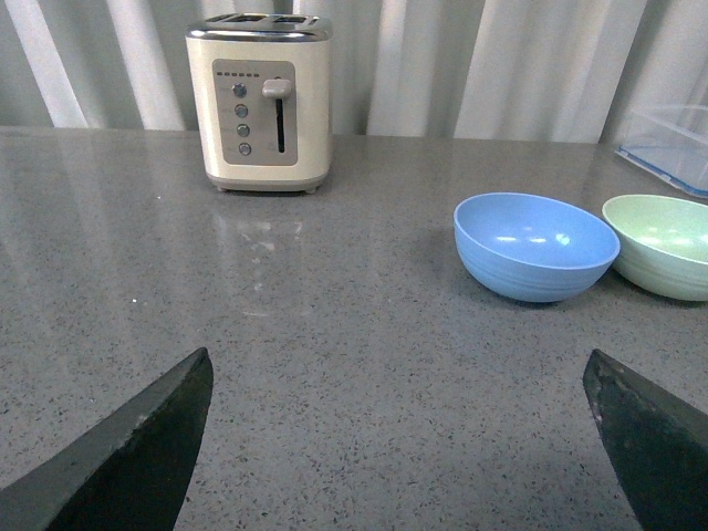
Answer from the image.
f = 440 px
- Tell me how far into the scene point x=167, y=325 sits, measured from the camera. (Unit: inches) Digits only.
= 13.1
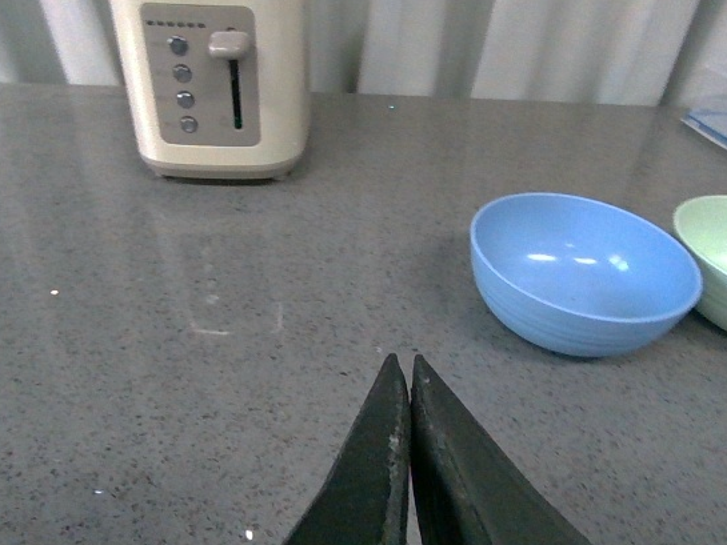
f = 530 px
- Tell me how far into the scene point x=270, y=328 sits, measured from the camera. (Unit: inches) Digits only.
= 13.1
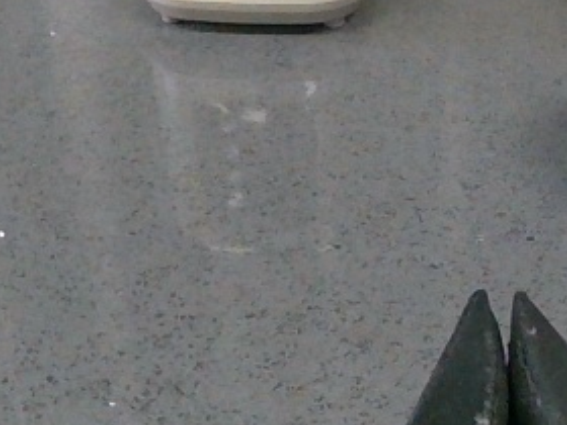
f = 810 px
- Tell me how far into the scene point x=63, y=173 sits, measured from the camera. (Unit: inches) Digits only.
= 16.1
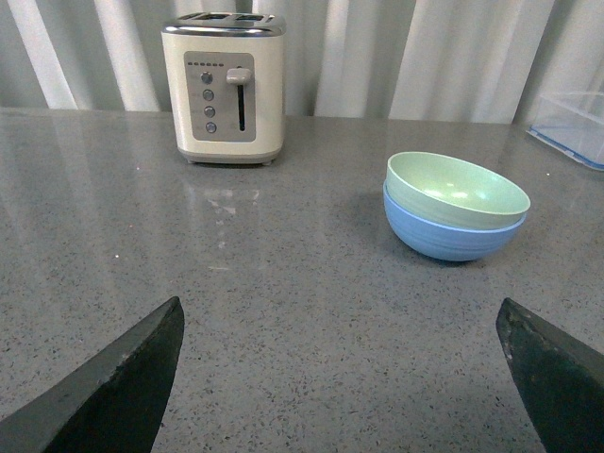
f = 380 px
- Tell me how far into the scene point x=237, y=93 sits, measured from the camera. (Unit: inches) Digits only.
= 18.6
